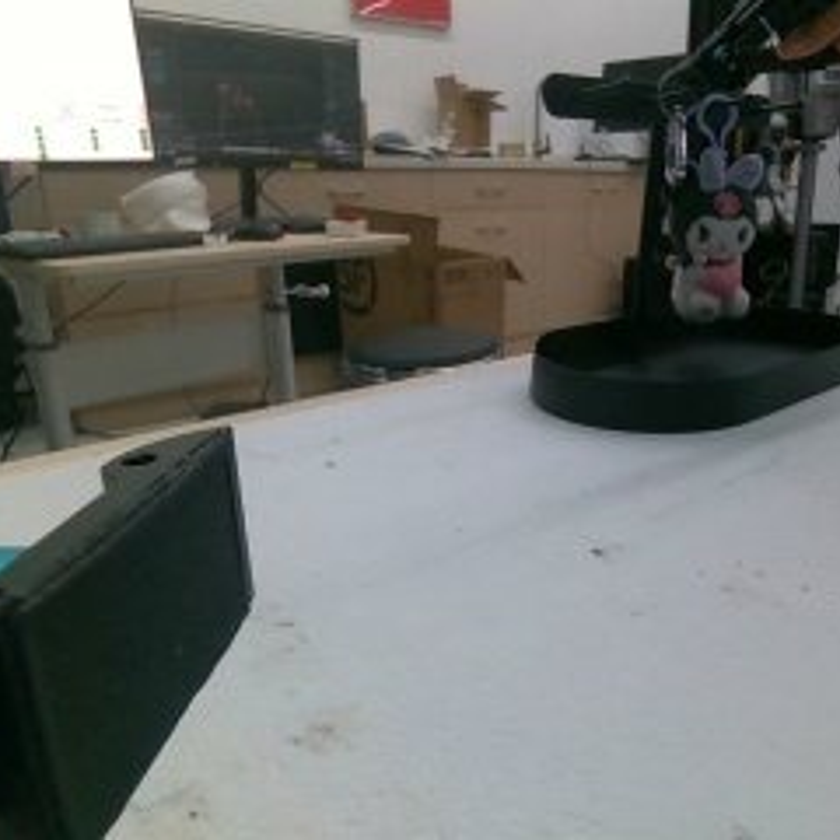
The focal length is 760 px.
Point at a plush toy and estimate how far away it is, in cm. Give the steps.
Position in the image: (708, 218)
Edges: (700, 321), (728, 103)
Apparent span = √((728 − 700)² + (321 − 103)²) = 220 px
Actual span ≈ 15.2 cm
Depth = focal length × actual span / apparent span = 760 × 15.2 / 220 = 52.5 cm
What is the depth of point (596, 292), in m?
3.50
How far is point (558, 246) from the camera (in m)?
3.30
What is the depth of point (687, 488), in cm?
34.9
